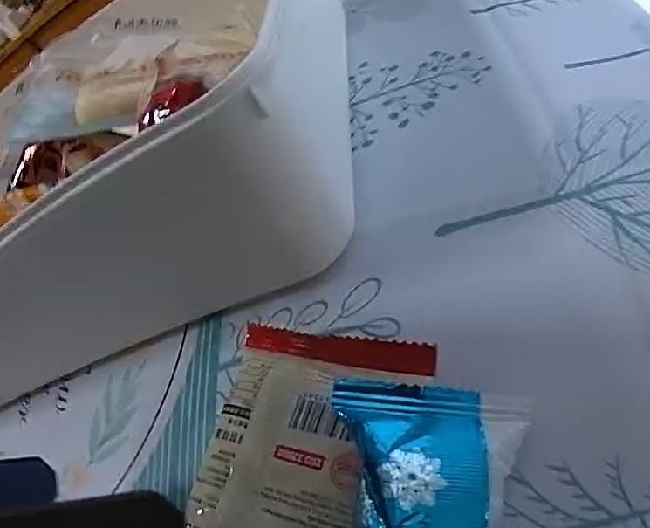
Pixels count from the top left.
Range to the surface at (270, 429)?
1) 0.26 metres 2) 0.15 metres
2

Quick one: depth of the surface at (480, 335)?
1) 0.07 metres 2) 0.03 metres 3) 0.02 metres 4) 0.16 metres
4

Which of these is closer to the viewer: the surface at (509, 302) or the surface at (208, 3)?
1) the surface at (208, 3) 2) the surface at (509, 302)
2

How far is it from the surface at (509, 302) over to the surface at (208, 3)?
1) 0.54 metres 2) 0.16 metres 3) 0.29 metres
3

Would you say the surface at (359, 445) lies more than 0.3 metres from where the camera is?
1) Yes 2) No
2

